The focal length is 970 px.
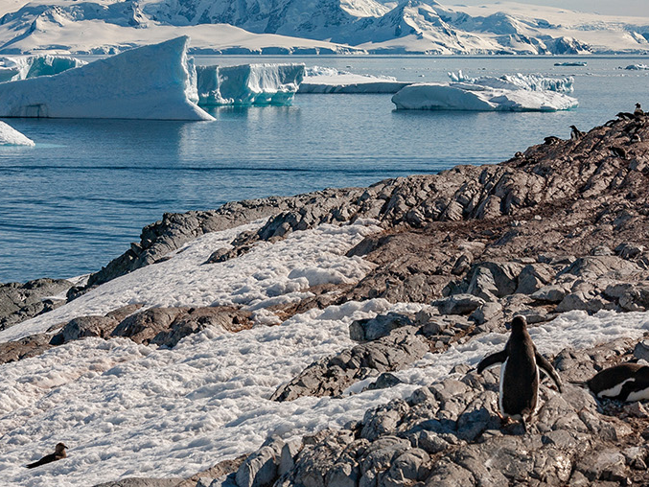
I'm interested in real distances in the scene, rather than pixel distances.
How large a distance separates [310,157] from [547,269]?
38747 mm

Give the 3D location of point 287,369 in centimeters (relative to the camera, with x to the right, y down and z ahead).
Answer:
(-44, 150, 1166)

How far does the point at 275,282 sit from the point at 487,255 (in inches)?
134

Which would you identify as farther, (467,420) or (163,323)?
(163,323)

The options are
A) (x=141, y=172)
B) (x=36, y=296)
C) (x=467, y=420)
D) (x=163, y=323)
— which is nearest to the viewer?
(x=467, y=420)

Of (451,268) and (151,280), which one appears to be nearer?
(451,268)

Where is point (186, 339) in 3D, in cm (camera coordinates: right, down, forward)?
(-190, 133, 1360)

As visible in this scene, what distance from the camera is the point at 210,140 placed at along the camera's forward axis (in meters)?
61.8

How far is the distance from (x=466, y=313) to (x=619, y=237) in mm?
3798

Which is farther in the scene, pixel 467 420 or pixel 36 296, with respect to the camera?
pixel 36 296

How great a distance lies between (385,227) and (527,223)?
2.81 meters

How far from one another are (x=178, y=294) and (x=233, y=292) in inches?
43.8

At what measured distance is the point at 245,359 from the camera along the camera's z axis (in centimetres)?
1240

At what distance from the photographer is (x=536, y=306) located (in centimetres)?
1238

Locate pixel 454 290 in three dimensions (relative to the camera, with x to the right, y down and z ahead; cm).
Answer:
(185, 67, 1370)

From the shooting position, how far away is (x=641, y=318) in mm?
11074

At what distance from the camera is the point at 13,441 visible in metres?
11.3

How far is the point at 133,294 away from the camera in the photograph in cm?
1718

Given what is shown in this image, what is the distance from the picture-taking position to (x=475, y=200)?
18.3 m

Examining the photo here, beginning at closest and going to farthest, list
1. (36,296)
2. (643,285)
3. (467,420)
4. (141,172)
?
(467,420) < (643,285) < (36,296) < (141,172)

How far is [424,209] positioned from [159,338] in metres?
6.34

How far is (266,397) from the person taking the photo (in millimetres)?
10933

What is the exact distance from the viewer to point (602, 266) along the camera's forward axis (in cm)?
1329
